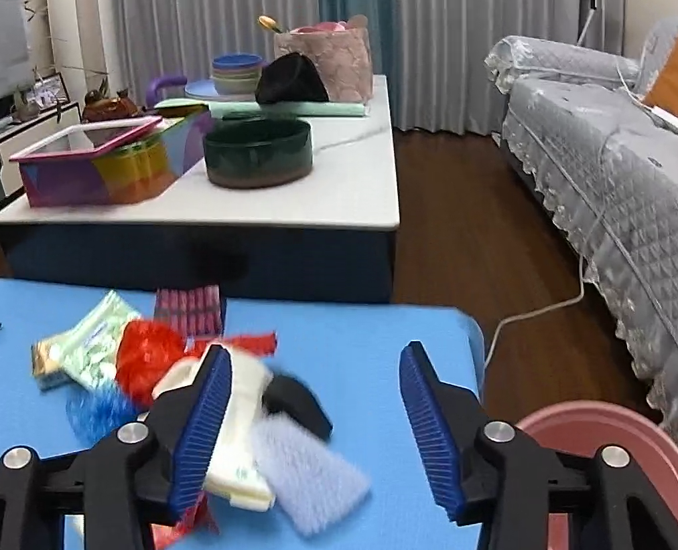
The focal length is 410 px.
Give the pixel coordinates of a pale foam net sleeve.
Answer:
(315, 476)

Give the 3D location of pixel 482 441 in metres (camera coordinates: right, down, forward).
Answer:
(0.029, 0.034, 0.075)

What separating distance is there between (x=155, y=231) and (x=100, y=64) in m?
1.830

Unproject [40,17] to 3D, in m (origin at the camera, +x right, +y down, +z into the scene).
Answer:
(-1.506, -1.306, 1.364)

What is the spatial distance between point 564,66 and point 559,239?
0.798m

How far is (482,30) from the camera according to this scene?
1.763 metres

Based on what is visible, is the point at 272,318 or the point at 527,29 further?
the point at 527,29

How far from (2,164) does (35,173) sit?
45.57 inches

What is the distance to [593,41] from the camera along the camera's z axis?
5.323 feet

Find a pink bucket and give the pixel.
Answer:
(647, 461)

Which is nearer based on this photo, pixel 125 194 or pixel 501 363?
pixel 125 194

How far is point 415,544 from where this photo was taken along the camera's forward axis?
237mm

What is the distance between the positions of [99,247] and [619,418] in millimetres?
635

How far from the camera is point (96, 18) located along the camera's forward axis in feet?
4.894

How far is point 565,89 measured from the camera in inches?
48.50

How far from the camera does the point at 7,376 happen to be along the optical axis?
1.125ft

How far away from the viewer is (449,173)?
1.656m

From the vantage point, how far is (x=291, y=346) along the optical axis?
0.404 metres

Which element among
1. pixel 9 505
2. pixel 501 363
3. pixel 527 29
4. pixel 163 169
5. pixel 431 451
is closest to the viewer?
pixel 9 505
